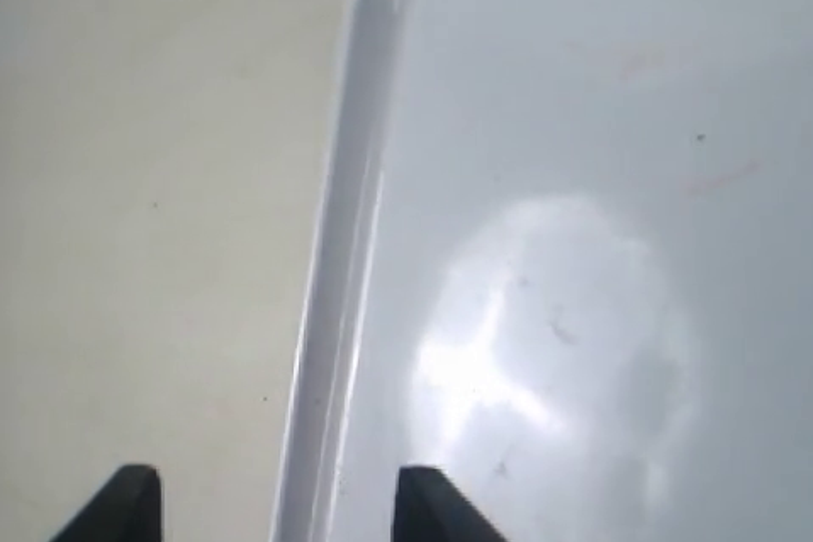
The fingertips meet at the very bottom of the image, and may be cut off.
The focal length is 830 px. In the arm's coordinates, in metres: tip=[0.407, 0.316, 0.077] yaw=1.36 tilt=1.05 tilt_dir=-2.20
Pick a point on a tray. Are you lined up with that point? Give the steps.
Tray: at (569, 291)
Spot straight below the gripper: (648, 470)
Error right in the picture ≈ -0.020 m
Error up in the picture ≈ 0.037 m
Picture right, in the arm's axes = (cos(yaw), sin(yaw)) = (cos(1.36), sin(1.36)) = (0.209, 0.978)
Picture up, in the arm's axes = (-sin(yaw), cos(yaw)) = (-0.978, 0.209)
Move = error right × picture right + error up × picture up = -0.020 × (0.209, 0.978) + 0.037 × (-0.978, 0.209) = (-0.040, -0.012) m
Goal = tip + move = (0.407, 0.316) + (-0.040, -0.012) = (0.367, 0.304) m
Distance to move = √((-0.040)² + (-0.012)²) = 0.042 m
Lined up (within 0.02 m)? 0.042 ≥ 0.02, so no
